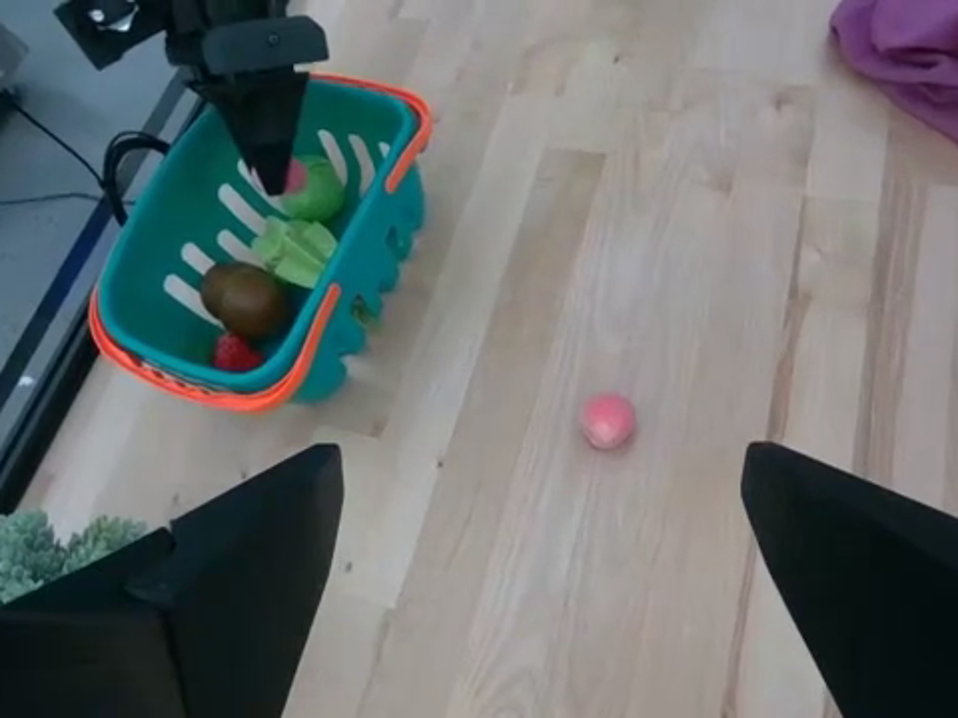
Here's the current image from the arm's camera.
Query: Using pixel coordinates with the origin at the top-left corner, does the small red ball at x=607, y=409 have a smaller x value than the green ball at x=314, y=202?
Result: No.
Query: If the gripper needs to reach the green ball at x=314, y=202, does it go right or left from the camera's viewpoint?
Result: Left.
